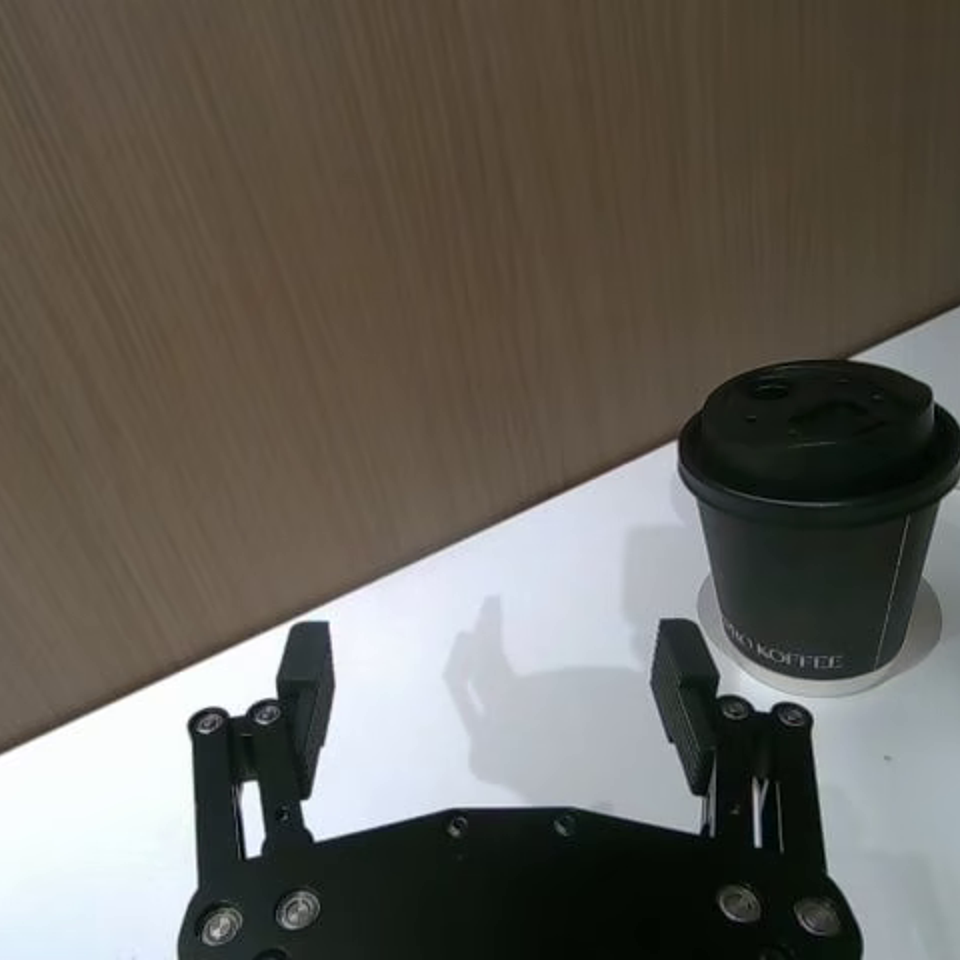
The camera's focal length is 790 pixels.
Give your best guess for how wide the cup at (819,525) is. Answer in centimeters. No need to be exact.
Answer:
8 centimeters
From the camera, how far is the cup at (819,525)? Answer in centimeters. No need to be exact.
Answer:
22 centimeters
